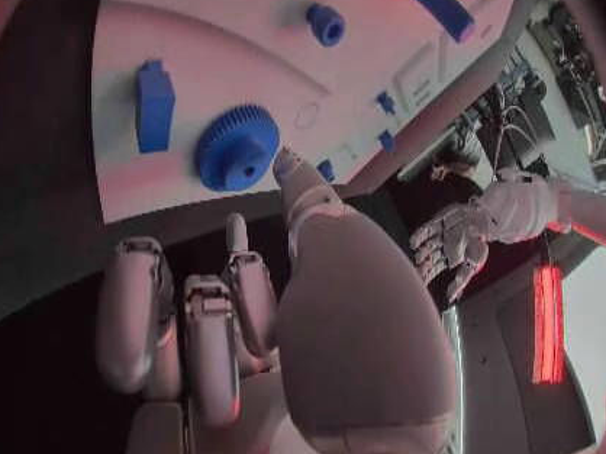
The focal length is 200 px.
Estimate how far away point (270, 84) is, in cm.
10.2
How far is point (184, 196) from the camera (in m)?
0.146
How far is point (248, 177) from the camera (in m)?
0.133
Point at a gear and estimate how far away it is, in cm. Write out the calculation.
Position in the image: (239, 148)
Edges: (202, 183), (270, 116)
Span in the image = √((270 − 202)² + (183 − 116)²) = 95 px
Physical span ≈ 5.7 cm
Distance from the camera = focal length × physical span / span in the image = 200 × 5.7 / 95 = 12.0 cm
